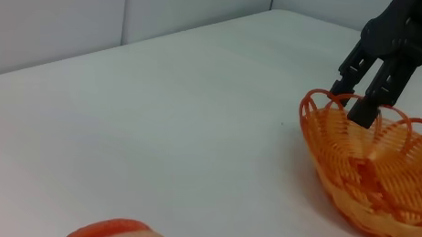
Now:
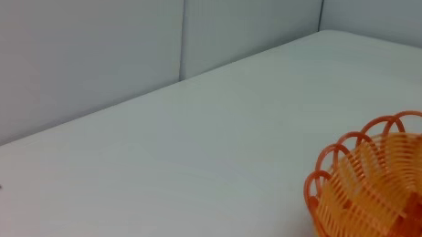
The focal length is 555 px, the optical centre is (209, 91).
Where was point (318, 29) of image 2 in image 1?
[270, 8]
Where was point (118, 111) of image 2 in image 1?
[51, 70]
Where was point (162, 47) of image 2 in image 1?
[104, 8]
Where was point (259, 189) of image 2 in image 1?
[191, 154]
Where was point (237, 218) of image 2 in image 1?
[164, 181]
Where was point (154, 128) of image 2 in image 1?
[88, 89]
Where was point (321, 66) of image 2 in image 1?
[269, 42]
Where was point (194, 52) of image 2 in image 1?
[138, 17]
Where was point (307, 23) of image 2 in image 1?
[259, 0]
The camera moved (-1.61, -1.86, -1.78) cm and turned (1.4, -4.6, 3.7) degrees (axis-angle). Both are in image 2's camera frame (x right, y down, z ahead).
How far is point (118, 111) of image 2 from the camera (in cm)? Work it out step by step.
In image 1: (51, 70)
Lens distortion: small
Without the rotation = (51, 70) rotated by (-1.4, 4.6, -3.7) degrees = (98, 92)
Disparity in x = 98 - 118 = -20 px
Pixels from centre = 98 - 209 = -111 px
Depth = (focal length × move right - pixels from centre × move ahead) / disparity = (555 × (-1.61) - (-111) × (-1.78)) / (-20) = (-893.55 - 197.58) / (-20) = -1091.13 / (-20) = 54.6 cm
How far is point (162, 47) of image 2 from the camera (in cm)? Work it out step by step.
In image 1: (104, 8)
Lens distortion: small
Without the rotation = (104, 8) rotated by (-1.4, 4.6, -3.7) degrees = (145, 28)
Disparity in y = 28 - 47 = -19 px
Pixels from centre = 28 - 91 = -63 px
Depth = (focal length × move down - pixels from centre × move ahead) / disparity = (555 × (-1.86) - (-63) × (-1.78)) / (-19) = (-1032.3 - 112.14) / (-19) = -1144.44 / (-19) = 60.2 cm
